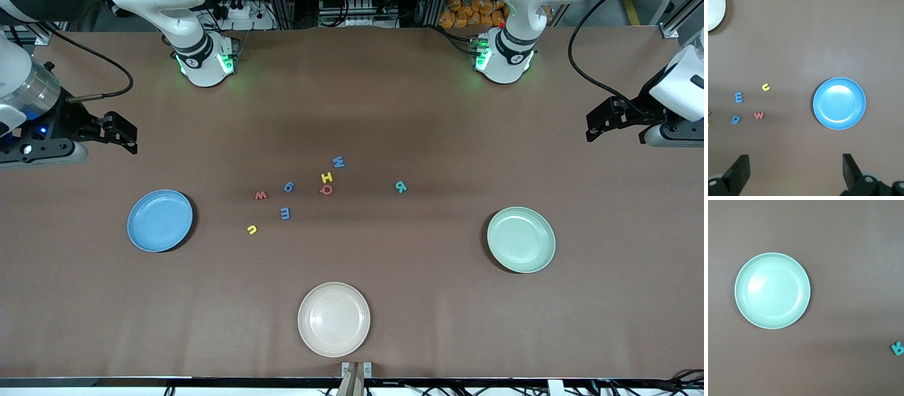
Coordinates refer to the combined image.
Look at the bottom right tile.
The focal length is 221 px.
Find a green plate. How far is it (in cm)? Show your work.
Position in the image: (772, 291)
Edges: (772, 252), (772, 329)
Apparent size = 329 − 252 = 77 px
Actual size ≈ 20.1 cm
Depth = focal length × actual size ÷ apparent size = 221 × 20.1 ÷ 77 = 57.7 cm
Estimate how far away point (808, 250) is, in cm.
58.6
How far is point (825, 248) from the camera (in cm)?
58.4
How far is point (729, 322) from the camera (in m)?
0.62
